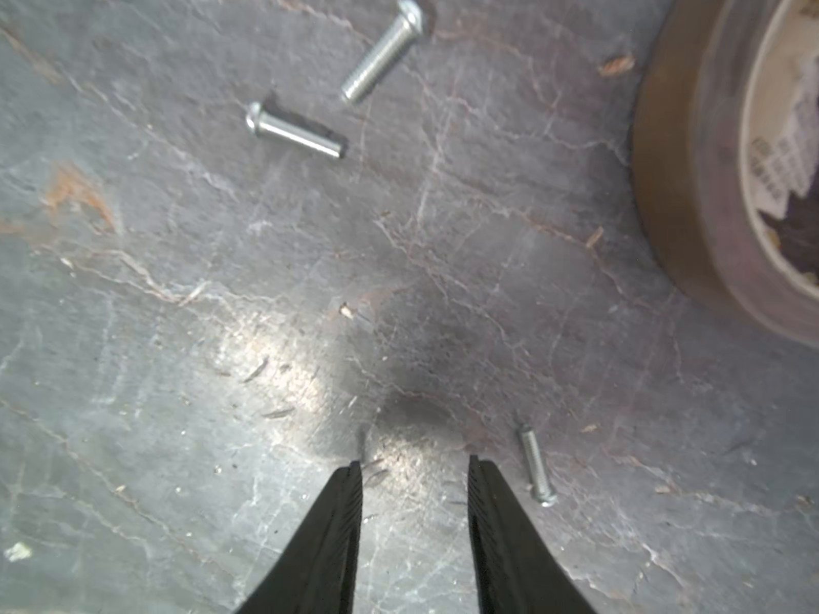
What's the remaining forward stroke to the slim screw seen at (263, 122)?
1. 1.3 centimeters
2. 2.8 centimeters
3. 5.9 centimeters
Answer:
2
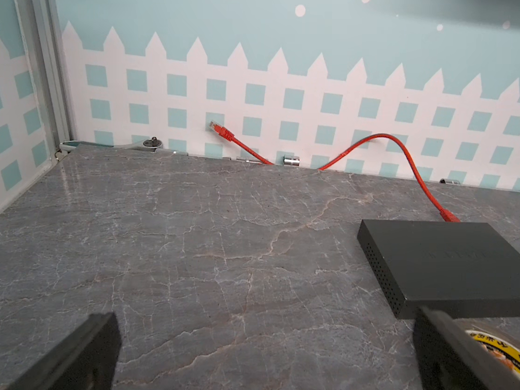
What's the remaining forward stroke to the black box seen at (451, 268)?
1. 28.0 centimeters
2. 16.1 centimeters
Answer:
2
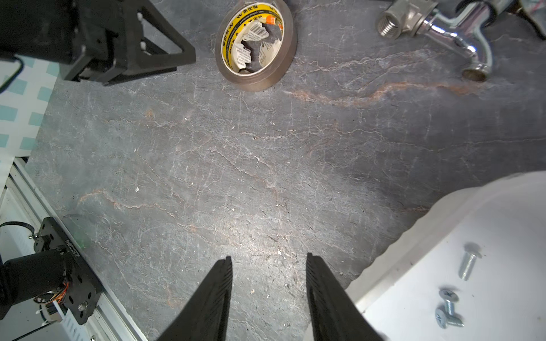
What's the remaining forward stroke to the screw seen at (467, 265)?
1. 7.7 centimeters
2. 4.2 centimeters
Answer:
2
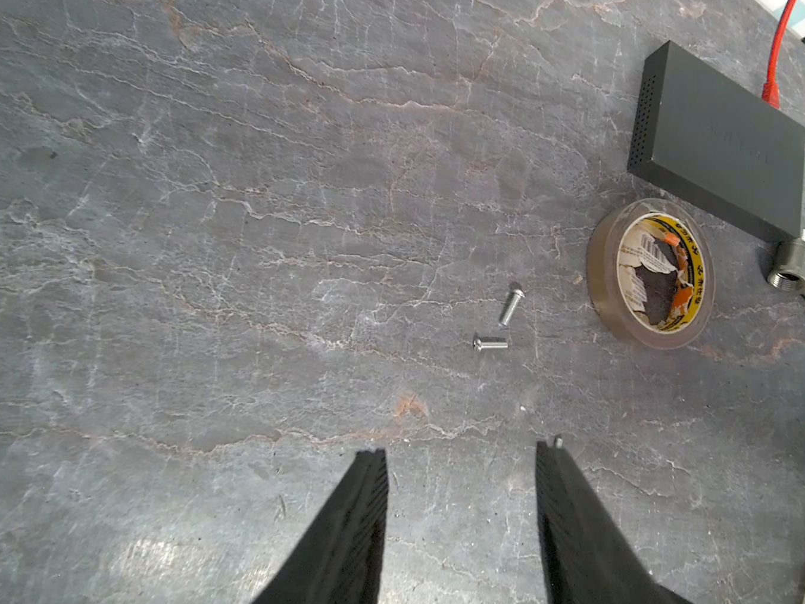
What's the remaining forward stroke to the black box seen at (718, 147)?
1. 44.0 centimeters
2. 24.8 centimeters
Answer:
2
